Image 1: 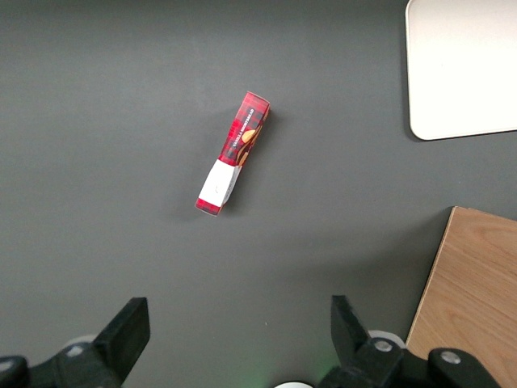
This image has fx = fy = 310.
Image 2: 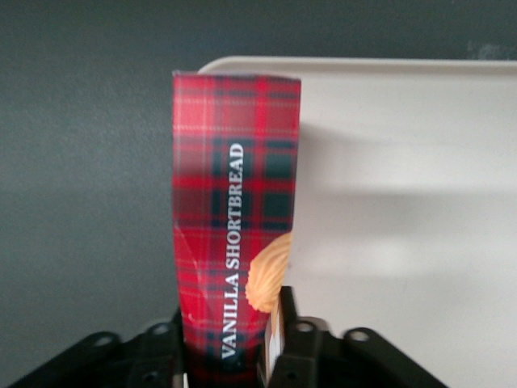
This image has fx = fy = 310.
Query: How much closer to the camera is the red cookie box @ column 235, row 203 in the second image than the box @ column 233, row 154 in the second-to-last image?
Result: 407 millimetres
